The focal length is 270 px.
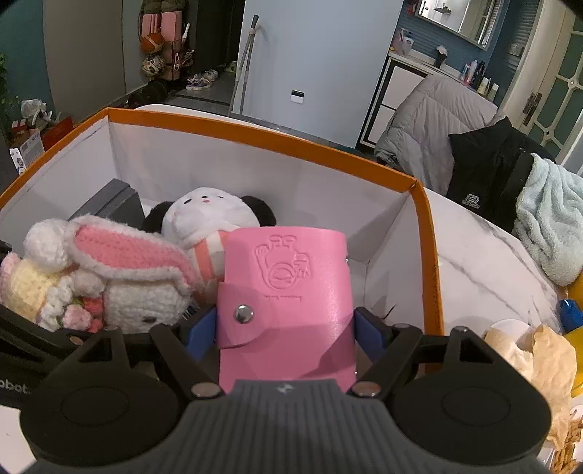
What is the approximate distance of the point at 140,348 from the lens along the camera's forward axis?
78 millimetres

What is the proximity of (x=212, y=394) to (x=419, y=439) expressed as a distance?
1.82 inches

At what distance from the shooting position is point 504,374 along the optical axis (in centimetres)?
5.2

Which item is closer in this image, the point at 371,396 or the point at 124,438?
the point at 124,438

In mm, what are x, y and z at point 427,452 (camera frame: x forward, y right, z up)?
(35, 24, -37)

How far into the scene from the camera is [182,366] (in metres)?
0.066

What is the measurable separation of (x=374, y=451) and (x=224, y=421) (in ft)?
0.097

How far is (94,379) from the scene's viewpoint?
4.9cm

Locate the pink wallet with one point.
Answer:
[286, 288]

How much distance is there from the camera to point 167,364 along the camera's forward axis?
0.217 ft

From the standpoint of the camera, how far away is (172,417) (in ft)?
0.147

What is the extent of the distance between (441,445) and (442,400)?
1.4 centimetres

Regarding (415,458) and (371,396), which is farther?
(371,396)

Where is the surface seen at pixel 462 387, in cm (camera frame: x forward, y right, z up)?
(5.2, 4.1, -3.4)

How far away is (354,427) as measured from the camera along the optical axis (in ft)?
0.144

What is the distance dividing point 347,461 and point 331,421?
1.1cm

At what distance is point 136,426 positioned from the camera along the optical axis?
39 millimetres
